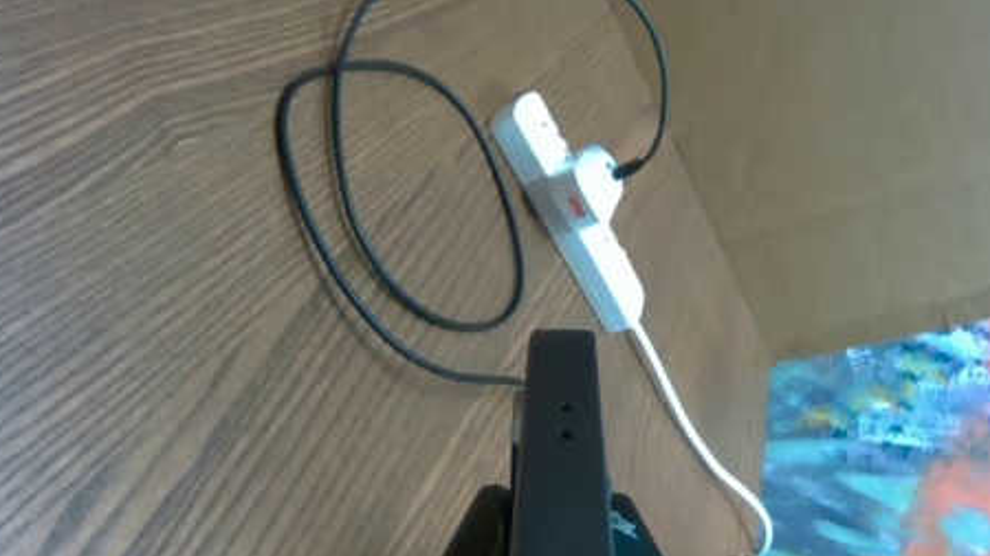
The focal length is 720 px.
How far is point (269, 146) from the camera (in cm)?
34.5
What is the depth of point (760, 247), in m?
0.951
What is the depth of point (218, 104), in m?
0.326
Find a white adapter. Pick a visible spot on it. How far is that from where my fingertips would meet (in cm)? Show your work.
Where the fingertips would meet: pixel (561, 523), depth ≈ 9.5 cm
White adapter: pixel (573, 185), depth ≈ 52.1 cm
Forward = object depth - fingertip depth = 52.1 - 9.5 = 42.6 cm
Right of the fingertips ≈ 0.4 cm
Down from the fingertips ≈ -9.6 cm
Distance = sqrt(forward^2 + right^2 + down^2) = sqrt(42.6^2 + 0.4^2 + (-9.6)^2) = 43.7 cm
